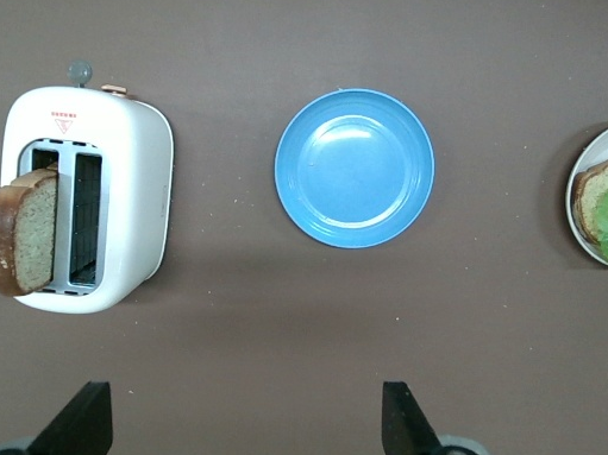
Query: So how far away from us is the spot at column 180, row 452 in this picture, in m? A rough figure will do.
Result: Around 0.65 metres
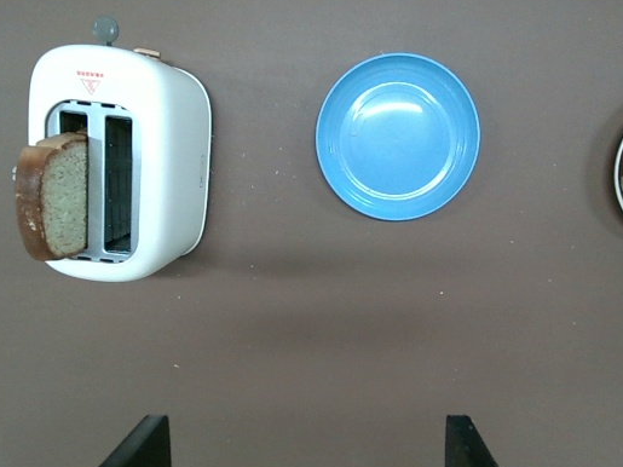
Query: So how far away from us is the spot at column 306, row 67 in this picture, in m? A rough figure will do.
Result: Around 0.58 metres
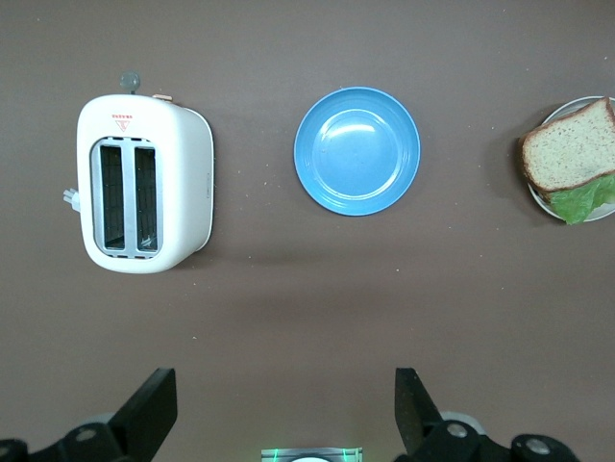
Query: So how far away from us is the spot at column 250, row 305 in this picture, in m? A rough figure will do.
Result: Around 0.66 metres
